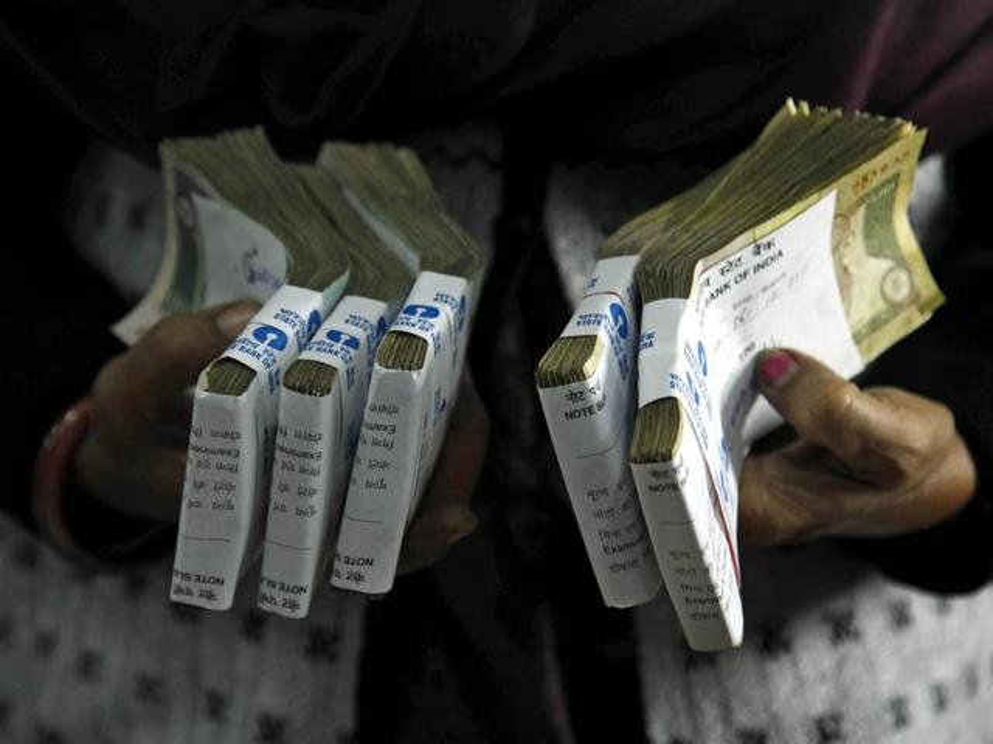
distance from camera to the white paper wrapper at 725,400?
The depth is 50.0 cm.
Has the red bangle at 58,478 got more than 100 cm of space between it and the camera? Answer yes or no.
No.
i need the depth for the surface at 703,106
About 55.5 cm from the camera.
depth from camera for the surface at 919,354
Roughly 60.3 cm.
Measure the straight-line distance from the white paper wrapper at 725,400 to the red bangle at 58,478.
About 24.9 cm, straight-line.
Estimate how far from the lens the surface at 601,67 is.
About 55.0 cm.
